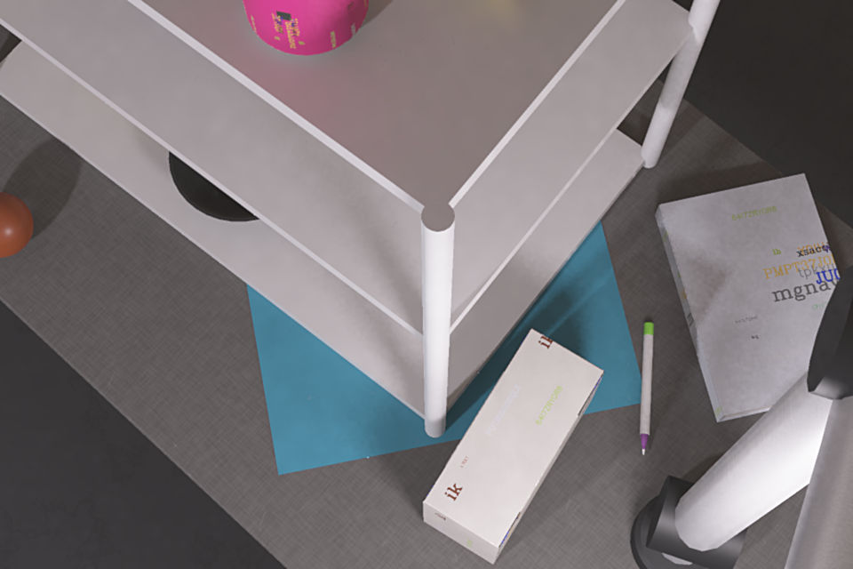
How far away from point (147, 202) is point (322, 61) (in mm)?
525

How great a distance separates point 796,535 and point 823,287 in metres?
0.626

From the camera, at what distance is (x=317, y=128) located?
715mm

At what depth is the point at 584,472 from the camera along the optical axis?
1153 mm

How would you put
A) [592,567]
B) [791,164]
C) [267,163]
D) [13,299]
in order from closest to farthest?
[267,163]
[592,567]
[13,299]
[791,164]

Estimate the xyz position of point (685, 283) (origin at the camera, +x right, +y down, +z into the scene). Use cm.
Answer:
(22.2, -0.1, 117.9)

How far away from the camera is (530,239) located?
120.2 cm

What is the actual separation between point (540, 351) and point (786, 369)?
0.738ft

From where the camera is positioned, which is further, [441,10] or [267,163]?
[267,163]

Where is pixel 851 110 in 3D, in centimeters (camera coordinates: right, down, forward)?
(61.5, -25.1, 199.4)

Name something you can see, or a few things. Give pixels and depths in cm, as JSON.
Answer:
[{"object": "box", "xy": [511, 445], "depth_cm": 105.9}]

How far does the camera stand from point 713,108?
1996 mm

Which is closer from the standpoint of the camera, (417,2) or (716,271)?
(417,2)

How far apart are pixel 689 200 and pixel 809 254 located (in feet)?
0.370

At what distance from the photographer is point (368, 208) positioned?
0.956m

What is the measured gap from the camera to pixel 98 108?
1244mm

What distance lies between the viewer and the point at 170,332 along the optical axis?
1193 mm

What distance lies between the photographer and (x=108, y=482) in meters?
1.825
